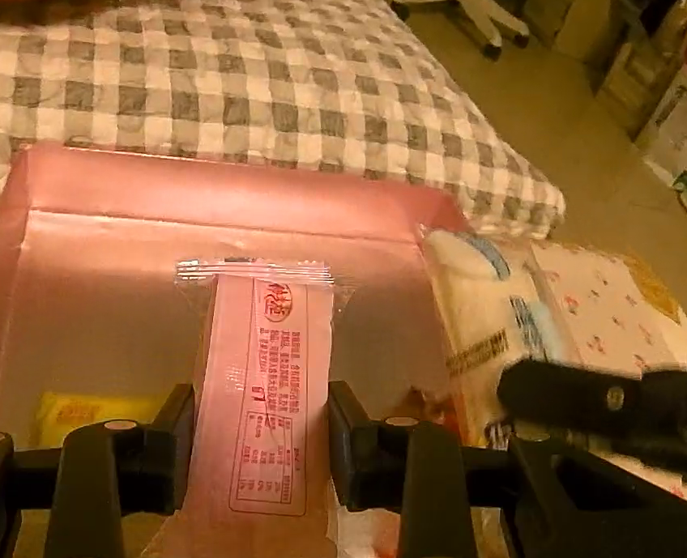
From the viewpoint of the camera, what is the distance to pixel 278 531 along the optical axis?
122 mm

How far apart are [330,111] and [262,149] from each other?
0.054 meters

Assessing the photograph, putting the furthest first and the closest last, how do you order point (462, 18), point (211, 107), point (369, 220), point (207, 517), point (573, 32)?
point (573, 32), point (462, 18), point (369, 220), point (211, 107), point (207, 517)

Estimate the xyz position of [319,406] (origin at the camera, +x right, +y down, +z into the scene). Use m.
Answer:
(-0.005, 0.031, 0.143)

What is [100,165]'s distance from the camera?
0.966 ft

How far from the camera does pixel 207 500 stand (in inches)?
4.80

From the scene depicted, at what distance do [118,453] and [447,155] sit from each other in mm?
348

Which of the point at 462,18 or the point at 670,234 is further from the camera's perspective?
the point at 462,18

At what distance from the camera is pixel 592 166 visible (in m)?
1.479

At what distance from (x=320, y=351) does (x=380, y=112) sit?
26.4cm

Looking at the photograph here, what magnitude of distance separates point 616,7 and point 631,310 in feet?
6.635

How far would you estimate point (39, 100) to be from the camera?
11.46 inches

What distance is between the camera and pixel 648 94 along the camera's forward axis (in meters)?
1.659

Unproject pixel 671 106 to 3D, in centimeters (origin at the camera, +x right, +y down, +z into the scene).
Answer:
(96.2, -47.7, 150.5)

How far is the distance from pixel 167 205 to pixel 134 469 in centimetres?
24.8

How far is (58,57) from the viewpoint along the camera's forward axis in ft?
0.986

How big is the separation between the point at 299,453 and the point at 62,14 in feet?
1.072

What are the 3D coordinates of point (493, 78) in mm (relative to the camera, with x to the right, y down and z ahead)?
(452, -577, 1659)

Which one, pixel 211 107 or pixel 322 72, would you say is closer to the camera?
pixel 211 107

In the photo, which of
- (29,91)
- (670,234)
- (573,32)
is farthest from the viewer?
(573,32)

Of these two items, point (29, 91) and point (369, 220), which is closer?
point (29, 91)

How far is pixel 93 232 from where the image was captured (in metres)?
0.307

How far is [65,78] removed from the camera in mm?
299
